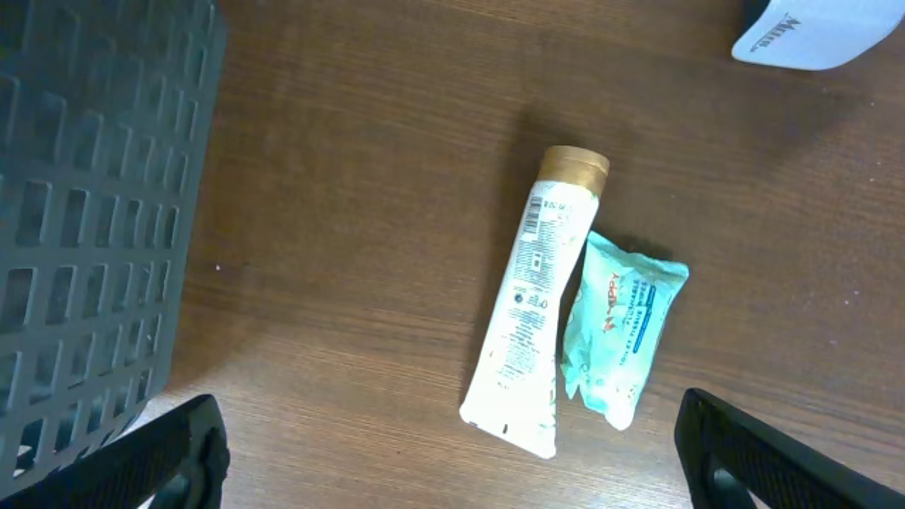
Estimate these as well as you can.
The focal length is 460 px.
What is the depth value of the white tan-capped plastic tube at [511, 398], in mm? roughly 324 mm
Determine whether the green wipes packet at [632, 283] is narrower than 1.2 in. no
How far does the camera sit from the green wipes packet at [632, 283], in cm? roughly 32.0 cm
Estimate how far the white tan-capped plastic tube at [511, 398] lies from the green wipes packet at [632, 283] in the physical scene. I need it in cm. roughly 11.7 cm
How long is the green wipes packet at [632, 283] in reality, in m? roughly 0.115 m
